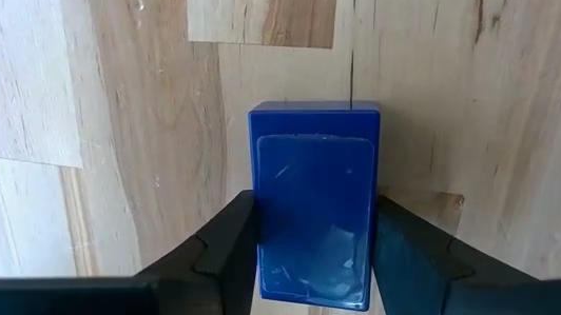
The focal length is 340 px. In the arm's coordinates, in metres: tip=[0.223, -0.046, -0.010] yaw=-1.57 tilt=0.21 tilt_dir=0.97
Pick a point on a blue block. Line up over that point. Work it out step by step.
Blue block: at (314, 204)
Going straight down, the gripper lands at: (311, 213)
Gap right in the image ≈ 0.003 m
Gap up in the image ≈ 0.013 m
Image right, in the arm's axes = (cos(yaw), sin(yaw)) = (cos(-1.57), sin(-1.57)) = (0.001, -1.000)
Image up, in the arm's axes = (-sin(yaw), cos(yaw)) = (1.000, 0.001)
Move = gap right × image right + gap up × image up = 0.003 × (0.001, -1.000) + 0.013 × (1.000, 0.001) = (0.013, -0.003) m
New position = tip + move = (0.223, -0.046) + (0.013, -0.003) = (0.236, -0.049) m
Length of the move = √(0.013² + (-0.003)²) = 0.013 m
Lined up to begin with (within 0.02 m)? 0.013 < 0.02, so yes
